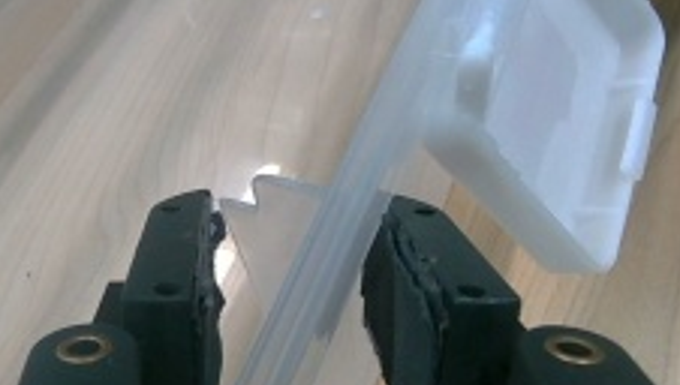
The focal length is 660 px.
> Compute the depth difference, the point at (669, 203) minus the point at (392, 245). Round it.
0.10 meters
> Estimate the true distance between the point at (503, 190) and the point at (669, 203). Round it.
0.12 meters
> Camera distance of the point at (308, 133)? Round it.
0.22 meters
